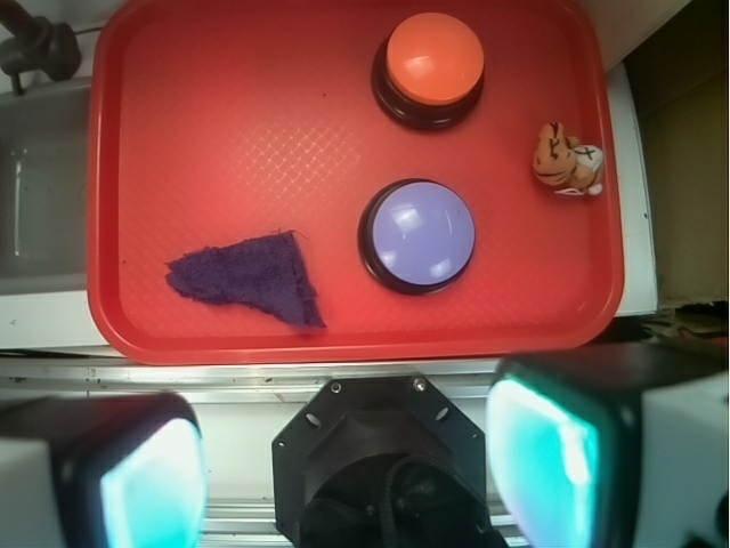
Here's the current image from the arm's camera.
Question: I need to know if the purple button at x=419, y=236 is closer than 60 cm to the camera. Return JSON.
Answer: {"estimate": true}

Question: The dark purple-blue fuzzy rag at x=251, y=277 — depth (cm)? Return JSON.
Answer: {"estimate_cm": 27.3}

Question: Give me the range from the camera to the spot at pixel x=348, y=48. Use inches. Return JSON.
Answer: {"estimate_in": 11.7}

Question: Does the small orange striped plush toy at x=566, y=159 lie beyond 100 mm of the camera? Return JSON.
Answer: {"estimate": true}

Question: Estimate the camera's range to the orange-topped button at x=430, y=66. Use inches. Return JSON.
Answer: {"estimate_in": 10.1}

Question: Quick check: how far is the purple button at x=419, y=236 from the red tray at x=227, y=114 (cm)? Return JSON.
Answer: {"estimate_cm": 17.8}

